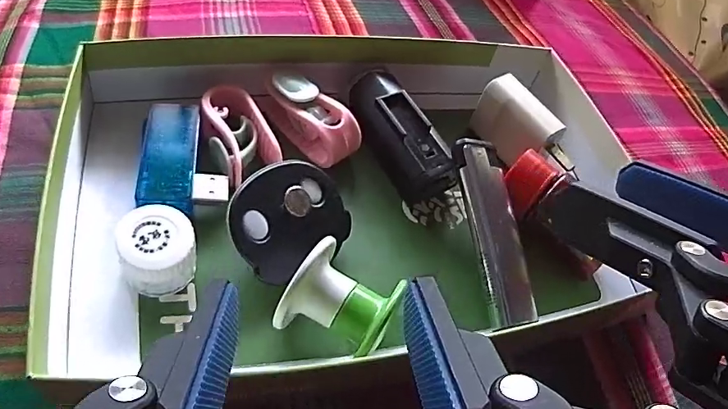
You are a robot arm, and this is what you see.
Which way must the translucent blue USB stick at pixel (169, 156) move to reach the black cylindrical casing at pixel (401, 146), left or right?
right

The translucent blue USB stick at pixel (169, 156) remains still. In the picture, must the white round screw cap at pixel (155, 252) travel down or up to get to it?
up

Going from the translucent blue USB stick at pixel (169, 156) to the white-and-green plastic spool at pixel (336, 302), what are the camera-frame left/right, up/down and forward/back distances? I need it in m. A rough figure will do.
0.06 m right, 0.04 m down, 0.04 m back

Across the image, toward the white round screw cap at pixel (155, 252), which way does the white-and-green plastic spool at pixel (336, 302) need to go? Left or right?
left

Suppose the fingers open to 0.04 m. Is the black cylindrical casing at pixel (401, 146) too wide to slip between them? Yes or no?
no

